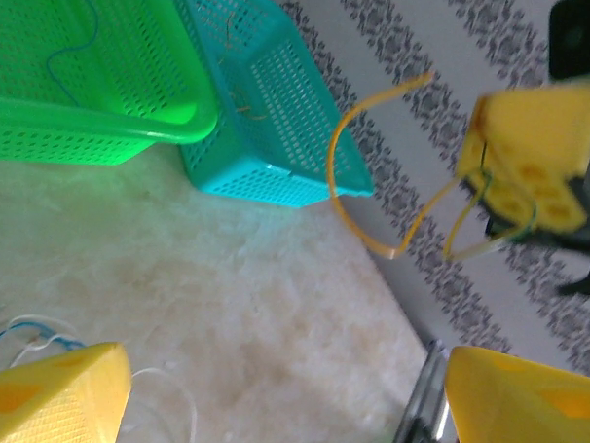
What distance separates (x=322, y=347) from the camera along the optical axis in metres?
0.44

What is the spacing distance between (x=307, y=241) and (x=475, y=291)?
334 mm

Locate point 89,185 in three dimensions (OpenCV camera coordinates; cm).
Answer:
(-16.9, -3.0, 30.8)

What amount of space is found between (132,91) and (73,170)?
0.325 feet

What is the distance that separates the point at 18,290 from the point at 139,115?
0.611 ft

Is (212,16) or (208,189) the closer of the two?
(208,189)

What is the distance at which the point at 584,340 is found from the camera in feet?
1.95

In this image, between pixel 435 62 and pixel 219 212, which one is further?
pixel 435 62

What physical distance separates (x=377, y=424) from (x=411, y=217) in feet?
1.21

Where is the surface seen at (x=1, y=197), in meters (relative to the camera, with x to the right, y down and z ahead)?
(-0.199, -0.016, 0.251)

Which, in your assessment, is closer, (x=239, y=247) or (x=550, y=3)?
(x=239, y=247)

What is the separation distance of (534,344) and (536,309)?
0.06 metres

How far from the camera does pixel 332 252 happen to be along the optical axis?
565 mm

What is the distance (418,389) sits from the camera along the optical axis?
55.5 cm

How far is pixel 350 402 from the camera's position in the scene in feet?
1.39

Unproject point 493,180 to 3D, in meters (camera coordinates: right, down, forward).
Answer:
(0.082, -0.017, 0.159)

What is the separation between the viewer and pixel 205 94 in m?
0.33

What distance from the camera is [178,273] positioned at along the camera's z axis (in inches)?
13.14

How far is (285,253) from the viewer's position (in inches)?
18.60

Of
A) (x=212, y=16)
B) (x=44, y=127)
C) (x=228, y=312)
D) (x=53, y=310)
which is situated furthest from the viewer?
(x=212, y=16)

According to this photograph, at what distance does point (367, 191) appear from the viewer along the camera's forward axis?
48.8 centimetres

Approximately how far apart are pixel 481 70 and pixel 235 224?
0.47m

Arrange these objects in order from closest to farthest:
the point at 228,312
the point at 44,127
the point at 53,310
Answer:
the point at 44,127
the point at 53,310
the point at 228,312
